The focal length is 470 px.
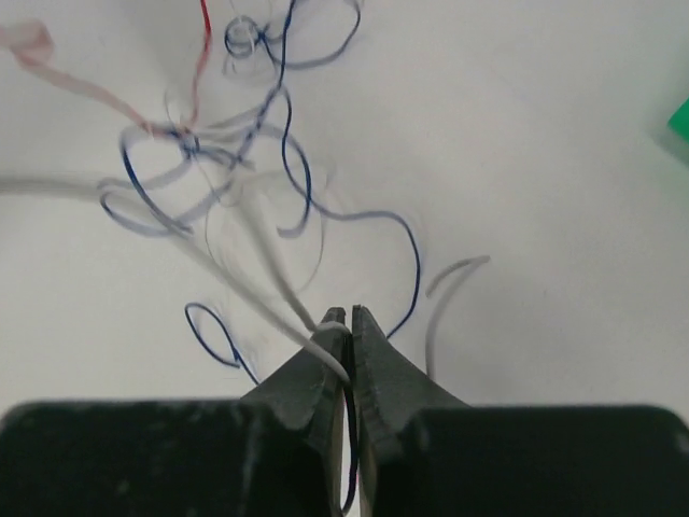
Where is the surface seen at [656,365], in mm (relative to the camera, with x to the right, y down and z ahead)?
(154, 53, 224)

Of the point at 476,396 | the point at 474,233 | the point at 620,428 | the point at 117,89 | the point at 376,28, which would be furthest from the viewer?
the point at 117,89

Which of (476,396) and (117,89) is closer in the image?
(476,396)

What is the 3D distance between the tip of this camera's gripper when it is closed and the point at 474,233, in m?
0.142

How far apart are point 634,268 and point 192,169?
28.4cm

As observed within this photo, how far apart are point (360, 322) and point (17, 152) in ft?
1.267

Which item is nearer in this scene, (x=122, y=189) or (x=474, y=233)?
(x=474, y=233)

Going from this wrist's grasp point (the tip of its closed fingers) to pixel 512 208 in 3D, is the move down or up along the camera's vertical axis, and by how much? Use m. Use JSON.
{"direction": "up", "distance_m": 0.048}

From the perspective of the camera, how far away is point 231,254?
0.304 metres

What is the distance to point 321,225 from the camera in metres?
0.293

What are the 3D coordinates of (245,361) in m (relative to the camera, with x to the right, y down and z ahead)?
(-0.060, 0.062, 0.282)

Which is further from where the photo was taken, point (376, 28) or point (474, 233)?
point (376, 28)

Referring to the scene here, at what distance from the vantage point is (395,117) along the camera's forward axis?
0.299m

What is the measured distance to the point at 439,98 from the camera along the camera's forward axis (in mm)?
295

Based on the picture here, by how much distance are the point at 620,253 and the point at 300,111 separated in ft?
0.709

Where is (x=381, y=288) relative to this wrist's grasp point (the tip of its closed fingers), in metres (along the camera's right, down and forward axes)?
(0.020, -0.002, 0.123)

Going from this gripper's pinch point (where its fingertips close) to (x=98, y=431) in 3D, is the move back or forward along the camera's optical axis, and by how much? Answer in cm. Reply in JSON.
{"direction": "back", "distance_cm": 11.7}

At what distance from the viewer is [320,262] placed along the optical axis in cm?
28.7

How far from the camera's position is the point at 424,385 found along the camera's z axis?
0.281 feet

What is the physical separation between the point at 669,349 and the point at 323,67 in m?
0.269

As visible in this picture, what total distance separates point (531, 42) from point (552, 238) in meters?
0.129

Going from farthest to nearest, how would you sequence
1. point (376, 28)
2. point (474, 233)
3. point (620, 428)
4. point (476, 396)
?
point (376, 28) → point (474, 233) → point (476, 396) → point (620, 428)

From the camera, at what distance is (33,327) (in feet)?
1.089

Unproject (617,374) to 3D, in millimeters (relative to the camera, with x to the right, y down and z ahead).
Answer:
(136, 58, 228)

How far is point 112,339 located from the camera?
0.312m

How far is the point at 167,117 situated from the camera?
0.351m

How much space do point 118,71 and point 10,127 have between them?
0.109 metres
